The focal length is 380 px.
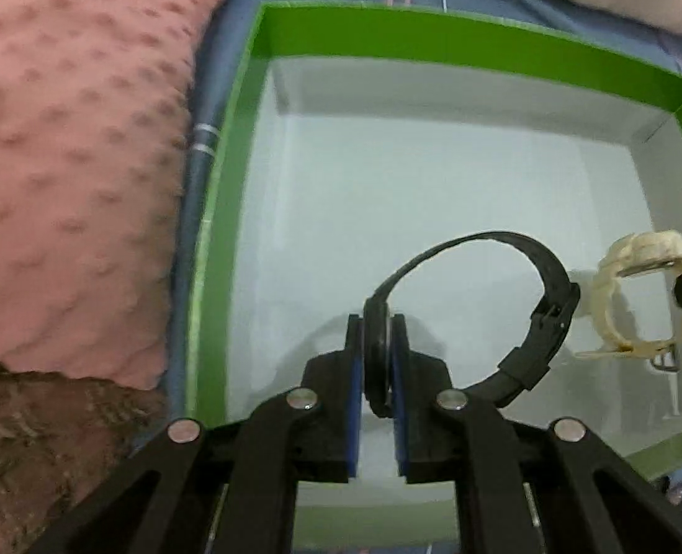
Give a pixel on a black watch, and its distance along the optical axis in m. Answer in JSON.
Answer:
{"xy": [540, 324], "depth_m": 0.111}

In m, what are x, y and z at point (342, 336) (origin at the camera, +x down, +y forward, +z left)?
(0.027, 0.173, 0.000)

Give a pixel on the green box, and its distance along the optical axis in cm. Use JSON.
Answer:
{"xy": [435, 27], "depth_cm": 14.7}

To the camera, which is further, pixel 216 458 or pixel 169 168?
pixel 169 168

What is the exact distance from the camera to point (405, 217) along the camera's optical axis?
189mm

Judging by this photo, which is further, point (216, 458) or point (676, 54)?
point (676, 54)

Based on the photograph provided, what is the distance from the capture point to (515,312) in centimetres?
17.6

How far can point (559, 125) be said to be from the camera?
0.664 feet

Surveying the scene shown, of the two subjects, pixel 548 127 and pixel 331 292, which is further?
pixel 548 127

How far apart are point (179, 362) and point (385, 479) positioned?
108 millimetres

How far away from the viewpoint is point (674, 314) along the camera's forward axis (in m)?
0.173

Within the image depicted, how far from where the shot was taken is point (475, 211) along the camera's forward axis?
0.190 m

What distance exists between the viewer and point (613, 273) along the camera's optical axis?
141 mm

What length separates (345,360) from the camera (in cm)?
10.1

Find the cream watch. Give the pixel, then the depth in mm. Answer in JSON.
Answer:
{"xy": [631, 262], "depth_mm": 136}

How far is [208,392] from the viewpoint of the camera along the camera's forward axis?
4.24 inches

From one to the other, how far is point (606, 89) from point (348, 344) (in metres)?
0.210

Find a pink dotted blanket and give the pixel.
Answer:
[38,82]

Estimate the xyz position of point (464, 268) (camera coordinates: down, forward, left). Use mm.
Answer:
(-4, 182, -61)

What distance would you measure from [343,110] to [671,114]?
231 mm

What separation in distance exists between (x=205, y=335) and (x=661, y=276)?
0.830 ft
